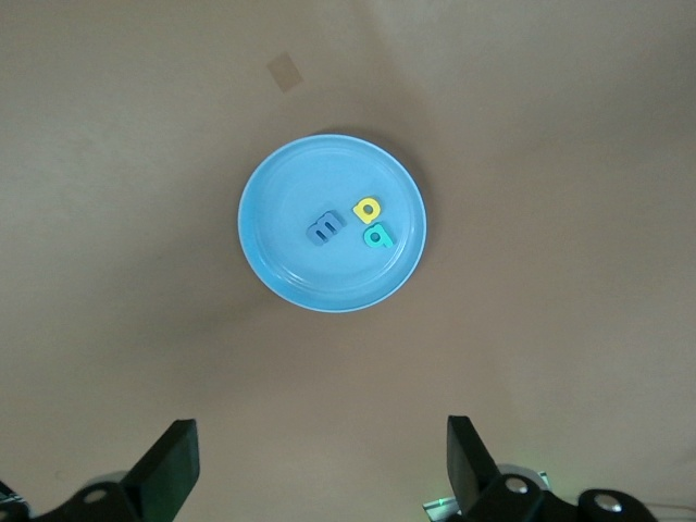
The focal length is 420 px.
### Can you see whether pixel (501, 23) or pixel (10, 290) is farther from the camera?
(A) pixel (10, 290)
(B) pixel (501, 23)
(A)

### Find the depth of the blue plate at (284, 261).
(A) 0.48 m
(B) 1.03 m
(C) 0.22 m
(A)

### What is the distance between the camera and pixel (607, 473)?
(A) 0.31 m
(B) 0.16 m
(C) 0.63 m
(C)

